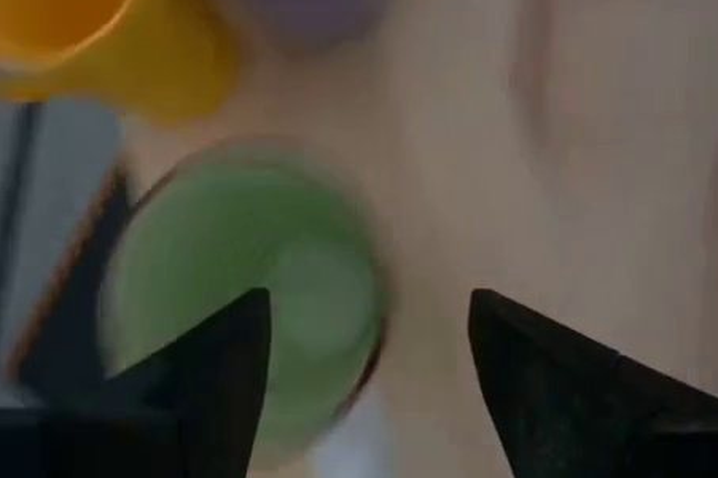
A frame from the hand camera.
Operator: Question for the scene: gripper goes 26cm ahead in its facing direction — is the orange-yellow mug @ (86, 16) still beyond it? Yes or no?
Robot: No.
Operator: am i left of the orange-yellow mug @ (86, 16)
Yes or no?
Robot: No.
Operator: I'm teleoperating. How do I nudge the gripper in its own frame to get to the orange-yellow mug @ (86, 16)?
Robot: Left: 11.5cm, up: 6.5cm, forward: 13.6cm.
